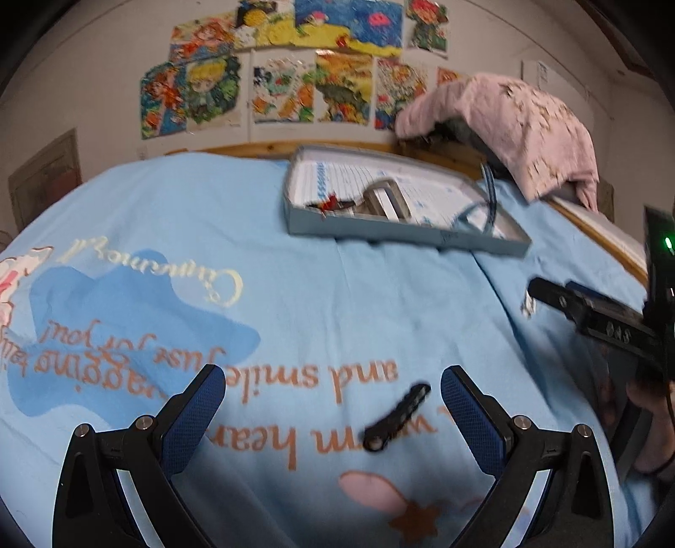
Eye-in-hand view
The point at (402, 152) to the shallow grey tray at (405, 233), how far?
101.7 centimetres
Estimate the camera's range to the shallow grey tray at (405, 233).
27.6 centimetres
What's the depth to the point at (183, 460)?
6.1 centimetres
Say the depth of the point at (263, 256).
23.8 centimetres
